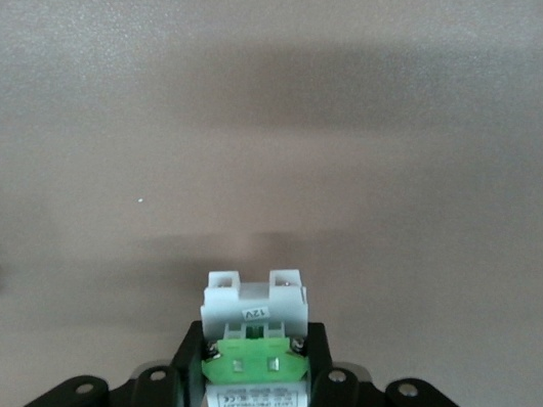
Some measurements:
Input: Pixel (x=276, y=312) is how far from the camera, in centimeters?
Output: 14.2
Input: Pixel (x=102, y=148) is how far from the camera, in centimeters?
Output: 16.8
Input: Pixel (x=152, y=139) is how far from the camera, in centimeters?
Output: 16.8
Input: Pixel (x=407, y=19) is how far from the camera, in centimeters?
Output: 16.0
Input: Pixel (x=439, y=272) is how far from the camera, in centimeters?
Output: 20.3
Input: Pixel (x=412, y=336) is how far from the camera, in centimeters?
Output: 21.6
